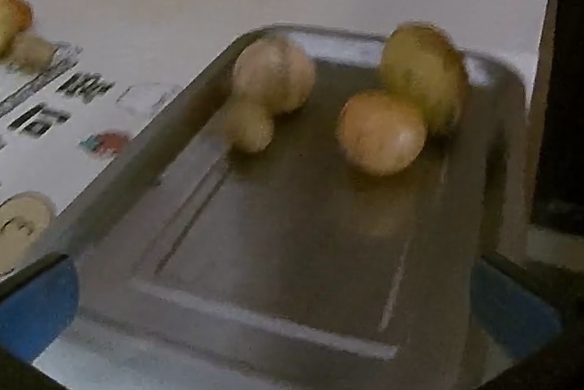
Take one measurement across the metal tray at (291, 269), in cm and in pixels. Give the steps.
True size ≈ 19.6 cm
Edges: (113, 163), (494, 248)
Apparent size = √((494 - 113)² + (248 - 163)²) = 390 px
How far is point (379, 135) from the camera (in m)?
0.30
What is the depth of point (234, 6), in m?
0.52
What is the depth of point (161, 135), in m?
0.34
